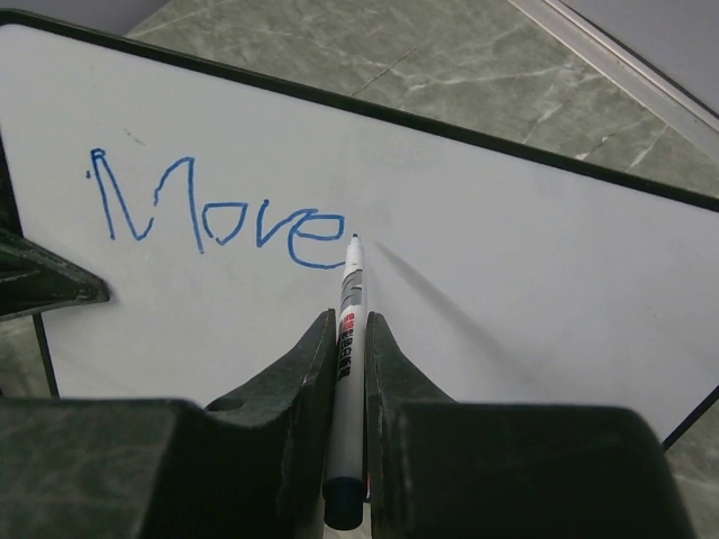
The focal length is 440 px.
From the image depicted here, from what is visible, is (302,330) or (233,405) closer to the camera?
(233,405)

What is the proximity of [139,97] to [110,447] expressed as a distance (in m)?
0.213

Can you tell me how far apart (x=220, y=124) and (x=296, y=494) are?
7.05 inches

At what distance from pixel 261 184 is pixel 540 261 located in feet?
0.464

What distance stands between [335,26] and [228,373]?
1.426 feet

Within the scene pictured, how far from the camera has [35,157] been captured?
224 mm

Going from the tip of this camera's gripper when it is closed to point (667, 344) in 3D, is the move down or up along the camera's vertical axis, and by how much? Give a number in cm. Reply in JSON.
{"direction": "down", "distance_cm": 2.2}

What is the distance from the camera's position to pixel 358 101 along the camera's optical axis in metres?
0.196

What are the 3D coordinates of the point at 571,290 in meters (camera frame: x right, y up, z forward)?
(0.102, -0.011, 0.220)

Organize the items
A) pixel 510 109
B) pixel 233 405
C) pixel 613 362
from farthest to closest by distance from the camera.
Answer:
pixel 510 109 → pixel 613 362 → pixel 233 405

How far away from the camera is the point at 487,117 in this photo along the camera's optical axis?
1.534 feet

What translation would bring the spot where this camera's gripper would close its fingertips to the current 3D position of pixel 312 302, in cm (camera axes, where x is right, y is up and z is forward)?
(-2.6, -0.1, 9.7)

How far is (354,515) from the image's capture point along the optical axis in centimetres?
8.6

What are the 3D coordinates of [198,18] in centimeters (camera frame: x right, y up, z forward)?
(-21.7, 31.7, 55.7)

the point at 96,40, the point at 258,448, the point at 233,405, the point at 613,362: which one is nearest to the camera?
the point at 258,448

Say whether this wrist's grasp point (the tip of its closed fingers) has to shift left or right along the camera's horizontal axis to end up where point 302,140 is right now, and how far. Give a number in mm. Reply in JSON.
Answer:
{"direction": "left", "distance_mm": 25}

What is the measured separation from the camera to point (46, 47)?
197 millimetres

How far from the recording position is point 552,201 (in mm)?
200

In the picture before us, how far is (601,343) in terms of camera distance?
23.4 cm

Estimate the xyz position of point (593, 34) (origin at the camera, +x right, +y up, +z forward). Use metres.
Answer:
(0.250, 0.259, 0.485)

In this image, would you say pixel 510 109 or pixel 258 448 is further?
pixel 510 109

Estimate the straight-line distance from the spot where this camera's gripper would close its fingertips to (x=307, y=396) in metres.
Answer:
0.069

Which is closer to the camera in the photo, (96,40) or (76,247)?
(96,40)

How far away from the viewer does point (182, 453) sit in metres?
0.034

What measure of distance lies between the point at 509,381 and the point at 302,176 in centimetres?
16.3

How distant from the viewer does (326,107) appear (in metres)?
0.194

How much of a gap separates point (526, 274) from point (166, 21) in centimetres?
57.8
